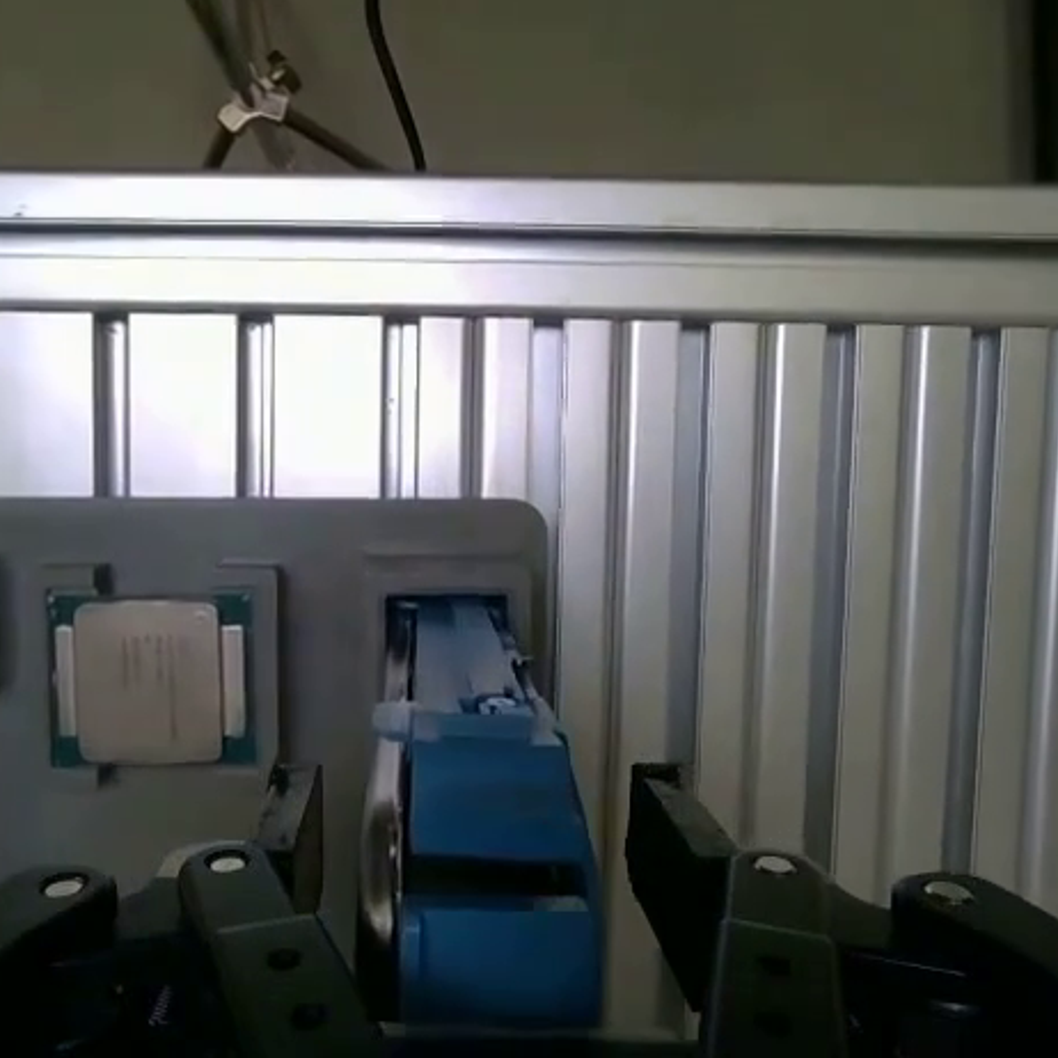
The small square white-topped chip at x=147, y=656 lies at roughly 229 mm from the camera.
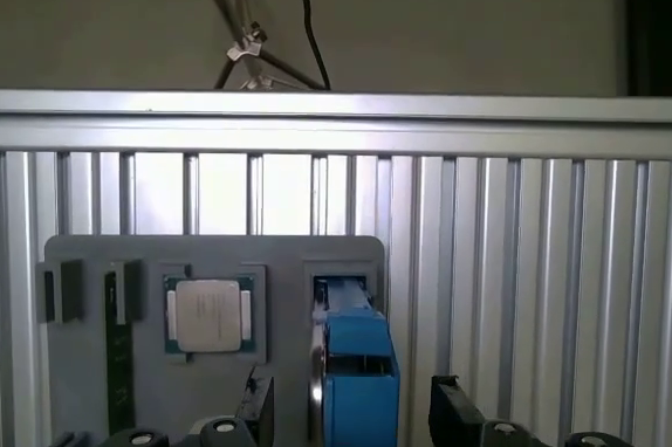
The blue bracket lies at roughly 131 mm from the camera.
